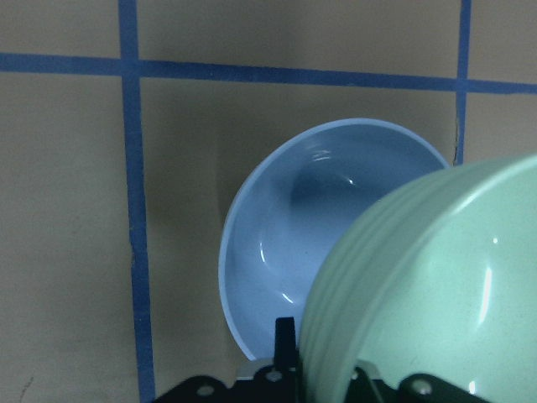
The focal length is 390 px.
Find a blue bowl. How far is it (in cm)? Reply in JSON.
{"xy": [310, 235], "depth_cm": 26.6}
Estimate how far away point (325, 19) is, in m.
0.26
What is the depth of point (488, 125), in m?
0.31
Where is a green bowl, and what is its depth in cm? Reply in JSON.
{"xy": [436, 293], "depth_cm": 17.3}
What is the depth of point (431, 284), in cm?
17.2
